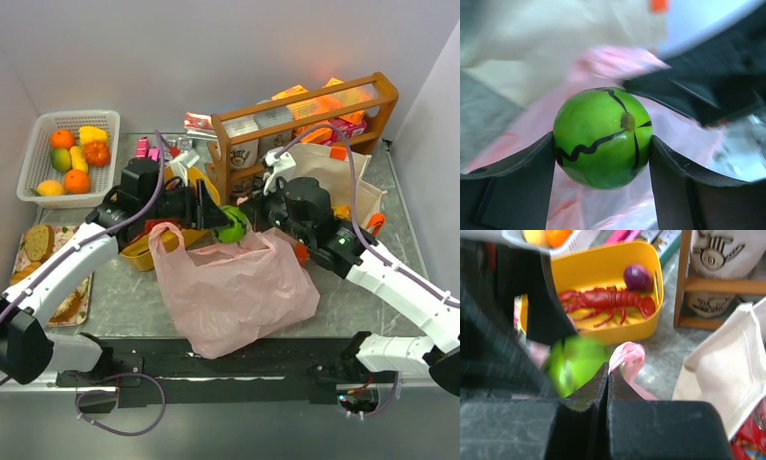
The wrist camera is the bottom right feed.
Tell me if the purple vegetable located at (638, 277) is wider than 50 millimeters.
Yes.
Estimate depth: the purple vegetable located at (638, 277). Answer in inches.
17.2
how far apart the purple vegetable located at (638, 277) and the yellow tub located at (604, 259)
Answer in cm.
9.6
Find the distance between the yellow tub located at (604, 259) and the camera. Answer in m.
0.453
